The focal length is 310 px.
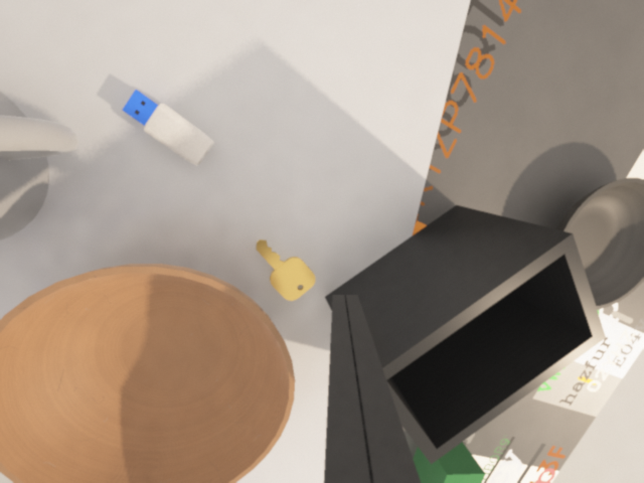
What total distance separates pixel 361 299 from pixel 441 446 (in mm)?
80

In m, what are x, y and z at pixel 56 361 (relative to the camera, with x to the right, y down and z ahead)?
(-0.139, 0.063, 0.162)

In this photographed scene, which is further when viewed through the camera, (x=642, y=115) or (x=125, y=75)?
(x=642, y=115)

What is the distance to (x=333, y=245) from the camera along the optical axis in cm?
19.7

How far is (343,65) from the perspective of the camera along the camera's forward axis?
0.170 metres

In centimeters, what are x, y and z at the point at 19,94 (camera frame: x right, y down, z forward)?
(-14.0, -6.8, 14.4)

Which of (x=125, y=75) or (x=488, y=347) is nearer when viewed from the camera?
(x=125, y=75)

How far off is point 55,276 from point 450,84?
25.0 centimetres

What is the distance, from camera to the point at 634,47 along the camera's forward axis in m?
0.207

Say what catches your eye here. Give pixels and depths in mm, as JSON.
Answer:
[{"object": "key", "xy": [287, 273], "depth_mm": 192}, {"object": "plug", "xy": [169, 128], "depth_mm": 151}, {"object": "block", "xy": [450, 467], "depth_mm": 234}, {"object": "bowl", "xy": [140, 379], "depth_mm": 189}, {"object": "bin", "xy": [489, 346], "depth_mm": 179}]

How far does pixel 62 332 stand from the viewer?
15.9 centimetres

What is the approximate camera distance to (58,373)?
164 millimetres

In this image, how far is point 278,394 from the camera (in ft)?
0.577

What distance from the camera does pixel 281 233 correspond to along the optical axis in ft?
0.617

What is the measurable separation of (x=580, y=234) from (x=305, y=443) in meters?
0.262

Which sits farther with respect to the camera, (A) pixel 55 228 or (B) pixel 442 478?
(B) pixel 442 478

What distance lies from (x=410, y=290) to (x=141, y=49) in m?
0.178

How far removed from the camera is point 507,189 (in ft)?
0.705
